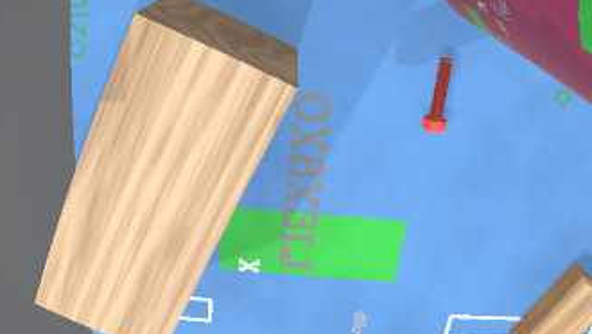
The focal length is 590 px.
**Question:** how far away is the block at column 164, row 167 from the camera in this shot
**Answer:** It's roughly 164 mm from the lens.

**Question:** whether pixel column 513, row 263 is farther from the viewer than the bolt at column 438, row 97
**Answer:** Yes.

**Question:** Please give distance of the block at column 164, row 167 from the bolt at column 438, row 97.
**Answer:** Looks like 98 mm.

